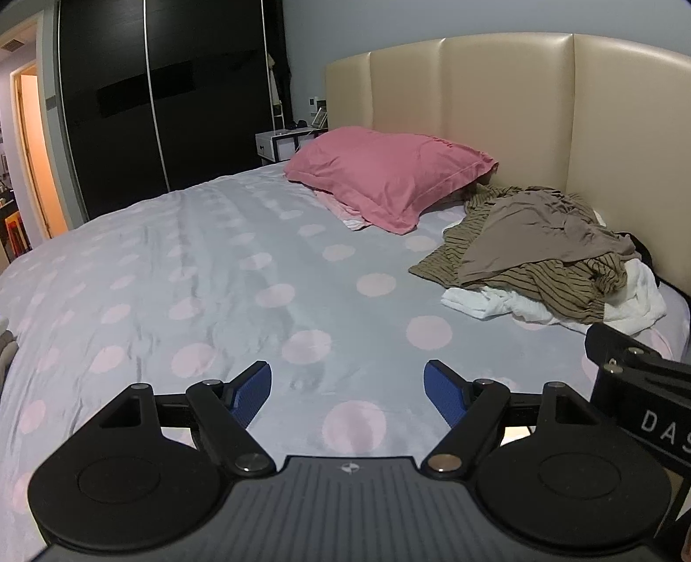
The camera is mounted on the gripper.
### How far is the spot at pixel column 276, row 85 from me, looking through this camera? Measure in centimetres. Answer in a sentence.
Looking through the camera, the spot at pixel column 276, row 85 is about 207.3cm away.

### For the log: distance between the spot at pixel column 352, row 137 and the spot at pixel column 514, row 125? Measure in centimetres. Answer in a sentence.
Between the spot at pixel column 352, row 137 and the spot at pixel column 514, row 125, the distance is 49.4cm.

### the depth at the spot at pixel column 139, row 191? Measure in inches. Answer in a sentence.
Measured from the camera, the spot at pixel column 139, row 191 is 83.6in away.

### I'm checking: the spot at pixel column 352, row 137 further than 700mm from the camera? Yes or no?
Yes

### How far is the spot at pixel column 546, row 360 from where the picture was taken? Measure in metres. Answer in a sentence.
Along the camera's viewing axis, the spot at pixel column 546, row 360 is 0.366m out.

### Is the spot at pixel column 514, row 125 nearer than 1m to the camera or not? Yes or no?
Yes

